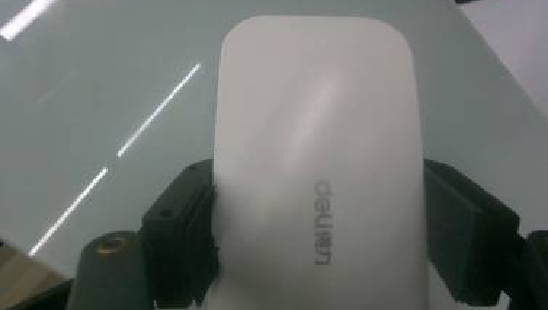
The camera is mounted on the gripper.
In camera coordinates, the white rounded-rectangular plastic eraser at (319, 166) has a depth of 86 millimetres.
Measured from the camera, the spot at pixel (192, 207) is 74 millimetres away.
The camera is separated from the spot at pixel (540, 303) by 52 millimetres.
